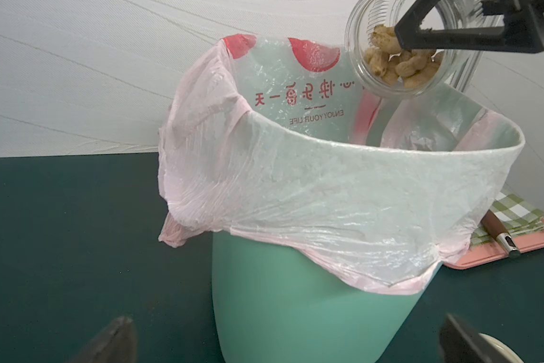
Query: What about the mint bin at (304, 328), within 9 cm of the jaw tips?
Result: Nope
